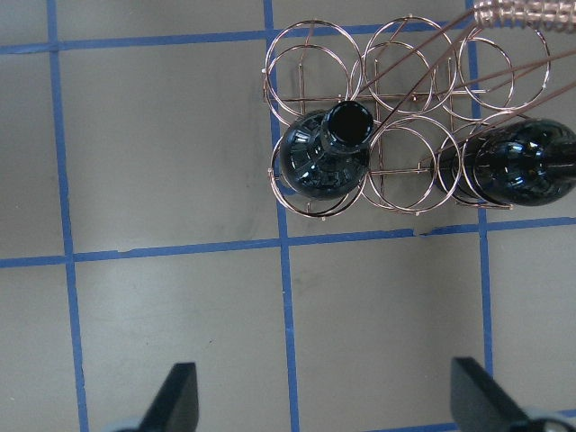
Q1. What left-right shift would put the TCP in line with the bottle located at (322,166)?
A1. right: 11mm

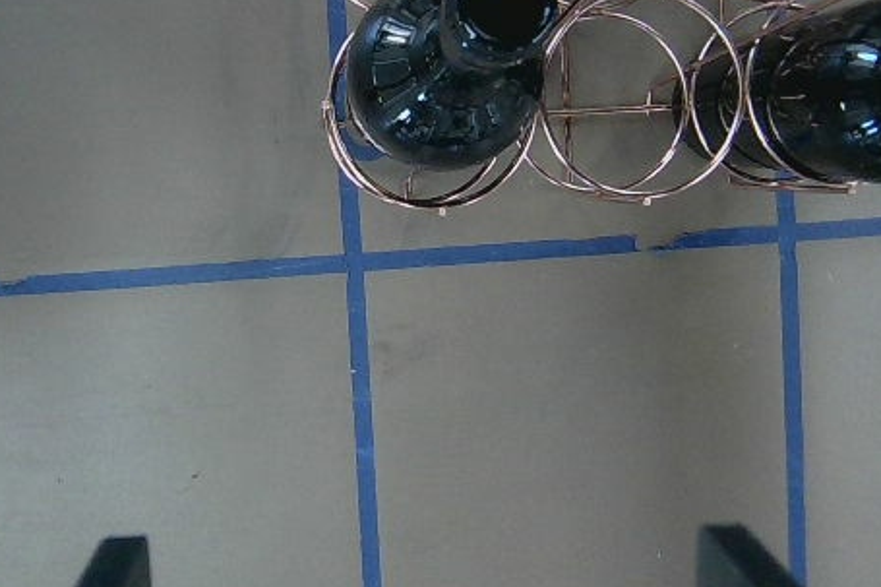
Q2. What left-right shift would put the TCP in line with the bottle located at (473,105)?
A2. right: 29mm

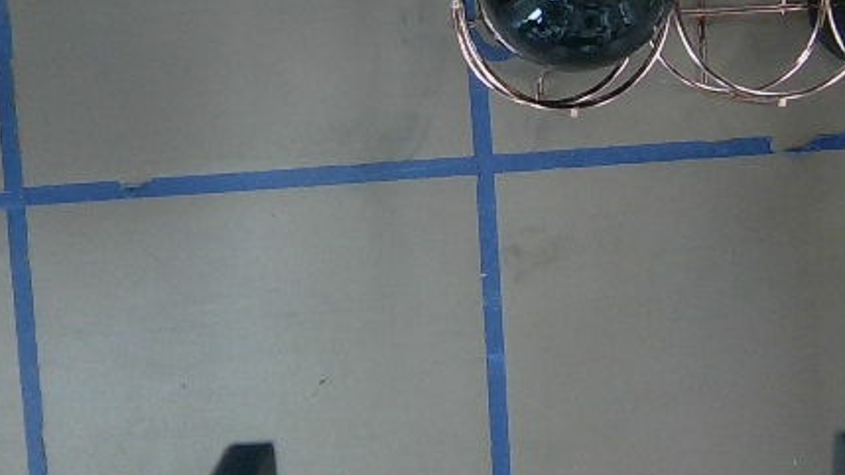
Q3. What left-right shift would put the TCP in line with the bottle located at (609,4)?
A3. right: 31mm

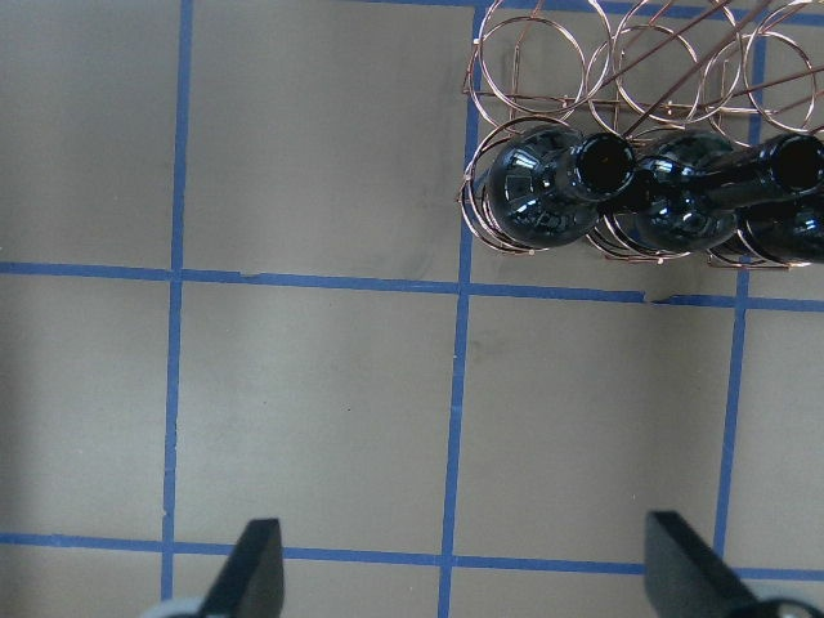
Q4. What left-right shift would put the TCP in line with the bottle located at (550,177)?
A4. right: 61mm

